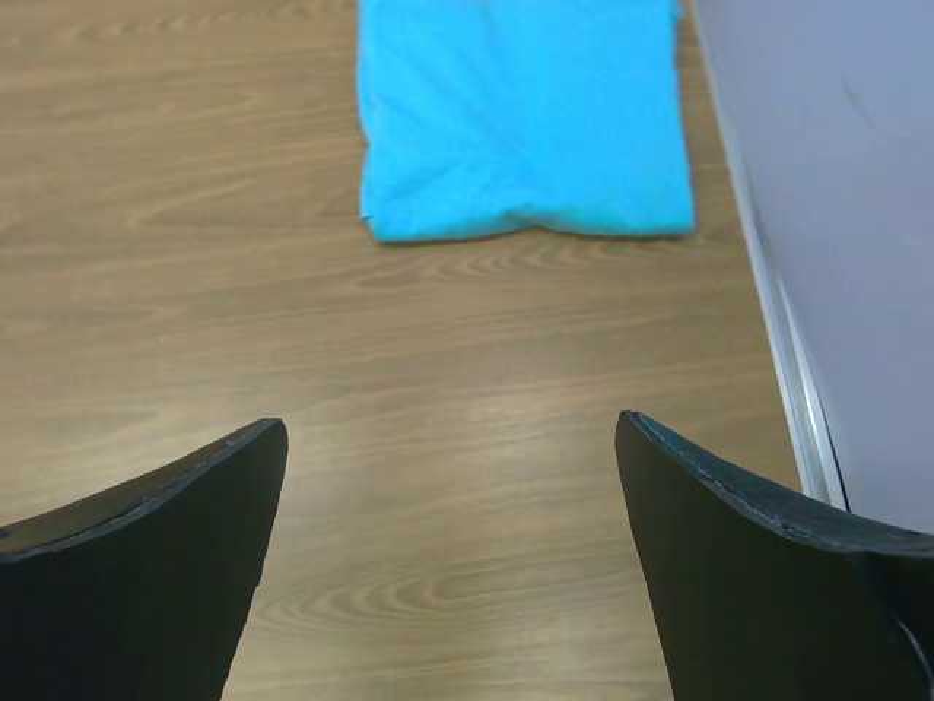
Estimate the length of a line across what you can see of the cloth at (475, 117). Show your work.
Physical size ≈ 23.0 cm
Edge pixels: (363, 121), (679, 112)
Size in the image = sqrt((679 - 363)^2 + (121 - 112)^2) = 316 px
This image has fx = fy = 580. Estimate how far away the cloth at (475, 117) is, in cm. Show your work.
Depth = focal length * physical size / size in the image = 580 * 23.0 / 316 = 42.2 cm
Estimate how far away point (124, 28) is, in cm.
46.4
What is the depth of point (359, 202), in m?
0.426
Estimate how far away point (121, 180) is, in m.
0.432
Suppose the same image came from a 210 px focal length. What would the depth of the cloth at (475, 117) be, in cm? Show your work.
Depth = focal length * physical size / size in the image = 210 * 23.0 / 316 = 15.3 cm
